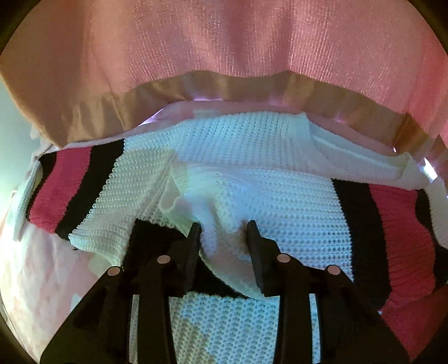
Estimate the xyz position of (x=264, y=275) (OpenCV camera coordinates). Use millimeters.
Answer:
(20, 44, 73)

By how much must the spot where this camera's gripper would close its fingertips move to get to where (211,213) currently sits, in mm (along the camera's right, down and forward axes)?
(-9, -12, 1)

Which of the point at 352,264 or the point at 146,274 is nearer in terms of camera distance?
the point at 146,274

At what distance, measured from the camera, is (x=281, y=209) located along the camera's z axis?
0.141 metres

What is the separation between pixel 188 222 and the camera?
132 mm

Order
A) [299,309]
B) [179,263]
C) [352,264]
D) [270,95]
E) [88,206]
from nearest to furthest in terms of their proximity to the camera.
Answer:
[299,309] → [179,263] → [352,264] → [88,206] → [270,95]

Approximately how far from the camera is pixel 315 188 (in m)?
0.151

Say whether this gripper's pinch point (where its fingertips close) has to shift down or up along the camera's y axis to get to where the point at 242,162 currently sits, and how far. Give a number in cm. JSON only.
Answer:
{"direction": "up", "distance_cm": 5.5}

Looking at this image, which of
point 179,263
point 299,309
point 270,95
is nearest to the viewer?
point 299,309

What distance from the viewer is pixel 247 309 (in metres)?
0.098

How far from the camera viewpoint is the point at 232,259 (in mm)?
113

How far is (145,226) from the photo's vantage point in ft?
0.438

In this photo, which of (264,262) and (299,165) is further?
(299,165)

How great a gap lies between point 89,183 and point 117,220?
7.8 cm

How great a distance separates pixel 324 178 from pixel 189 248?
0.148 m

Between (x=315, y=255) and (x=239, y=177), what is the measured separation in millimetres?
93

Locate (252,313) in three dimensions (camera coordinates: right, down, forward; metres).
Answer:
(0.021, 0.092, 0.095)

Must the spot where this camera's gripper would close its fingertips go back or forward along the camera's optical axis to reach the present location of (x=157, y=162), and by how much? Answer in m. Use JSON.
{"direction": "forward", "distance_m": 0.044}

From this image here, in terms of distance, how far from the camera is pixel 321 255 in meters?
0.117

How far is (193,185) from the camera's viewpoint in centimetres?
14.8

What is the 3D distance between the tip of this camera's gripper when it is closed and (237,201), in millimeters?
24

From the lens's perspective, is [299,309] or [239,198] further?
[239,198]

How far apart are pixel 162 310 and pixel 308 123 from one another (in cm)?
22.6

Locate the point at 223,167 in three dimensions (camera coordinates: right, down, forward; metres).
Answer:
(0.000, -0.014, 0.154)

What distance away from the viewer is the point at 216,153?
17.5 cm

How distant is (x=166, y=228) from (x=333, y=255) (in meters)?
0.144

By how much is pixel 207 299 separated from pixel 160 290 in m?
0.059
